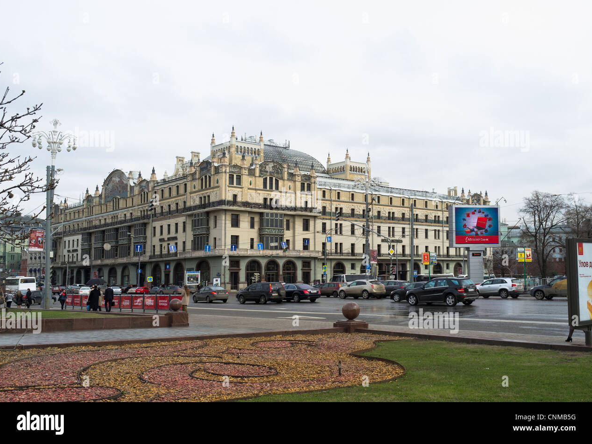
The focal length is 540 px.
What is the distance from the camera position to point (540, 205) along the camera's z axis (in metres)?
65.2

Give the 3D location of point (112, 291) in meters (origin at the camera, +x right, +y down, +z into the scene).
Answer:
(-9.91, 3.75, 29.41)

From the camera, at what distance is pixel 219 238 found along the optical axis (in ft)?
242

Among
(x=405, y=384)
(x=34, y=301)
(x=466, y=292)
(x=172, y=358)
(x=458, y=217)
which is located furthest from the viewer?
(x=458, y=217)

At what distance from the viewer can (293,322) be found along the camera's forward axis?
21719mm

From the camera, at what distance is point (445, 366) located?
10.3 m

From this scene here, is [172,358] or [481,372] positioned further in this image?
[172,358]

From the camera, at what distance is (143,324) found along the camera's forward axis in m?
20.2

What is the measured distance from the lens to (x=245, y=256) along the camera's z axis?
74128mm

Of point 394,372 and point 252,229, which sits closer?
point 394,372

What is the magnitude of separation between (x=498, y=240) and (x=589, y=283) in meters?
44.9

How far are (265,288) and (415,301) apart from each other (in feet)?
41.8

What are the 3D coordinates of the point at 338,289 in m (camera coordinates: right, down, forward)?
(3.85, 6.14, 49.50)

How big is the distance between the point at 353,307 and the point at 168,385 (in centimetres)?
952

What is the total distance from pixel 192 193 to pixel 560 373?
73336 mm

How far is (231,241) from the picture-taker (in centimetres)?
7432

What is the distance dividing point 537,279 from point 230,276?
123 feet

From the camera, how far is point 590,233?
6021 centimetres

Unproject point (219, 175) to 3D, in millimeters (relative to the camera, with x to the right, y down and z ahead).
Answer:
(-10405, -6341, 74129)

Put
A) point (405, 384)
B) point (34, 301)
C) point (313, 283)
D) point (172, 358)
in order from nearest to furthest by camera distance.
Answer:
1. point (405, 384)
2. point (172, 358)
3. point (34, 301)
4. point (313, 283)

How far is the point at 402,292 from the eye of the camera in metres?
37.4

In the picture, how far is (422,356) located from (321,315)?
47.5ft

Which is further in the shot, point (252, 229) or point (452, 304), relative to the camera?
point (252, 229)
